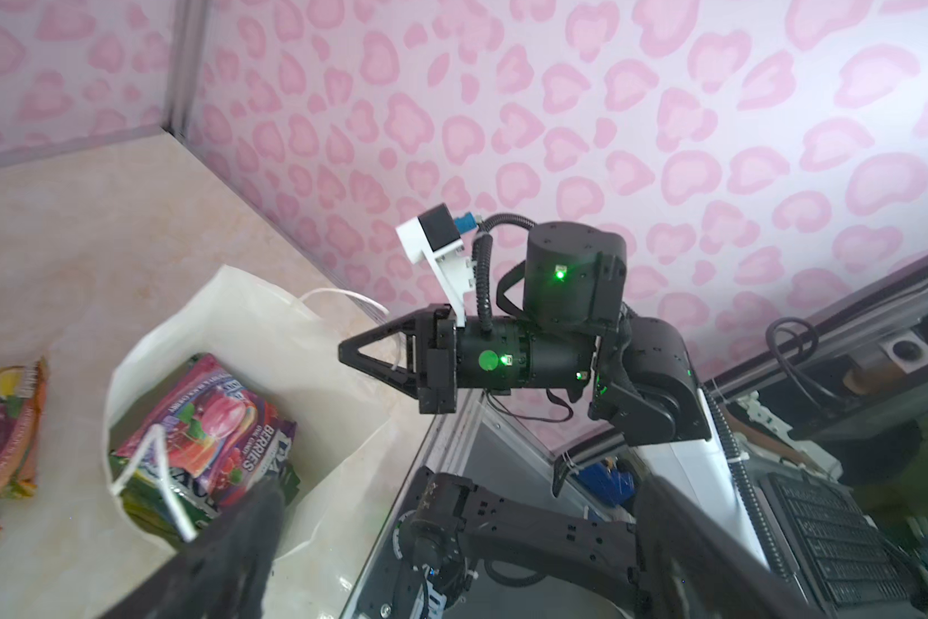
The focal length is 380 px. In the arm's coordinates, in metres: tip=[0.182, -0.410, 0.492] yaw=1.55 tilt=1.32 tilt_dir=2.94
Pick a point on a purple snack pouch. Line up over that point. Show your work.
Purple snack pouch: pixel (213, 424)
Going straight down, the gripper lands: below the picture
Error right in the picture ≈ -0.048 m
Error up in the picture ≈ 0.144 m
Picture right, in the arm's axes = (cos(yaw), sin(yaw)) = (cos(1.55), sin(1.55)) = (0.021, 1.000)
Picture up, in the arm's axes = (-sin(yaw), cos(yaw)) = (-1.000, 0.021)
Move = error right · picture right + error up · picture up = -0.048 · (0.021, 1.000) + 0.144 · (-1.000, 0.021) = (-0.145, -0.045) m
Goal = tip + move = (0.182, -0.410) + (-0.145, -0.045) = (0.037, -0.455) m
Distance to move = √((-0.145)² + (-0.045)²) = 0.152 m
Lined up before the move (within 0.02 m)? 0.152 ≥ 0.02, so no
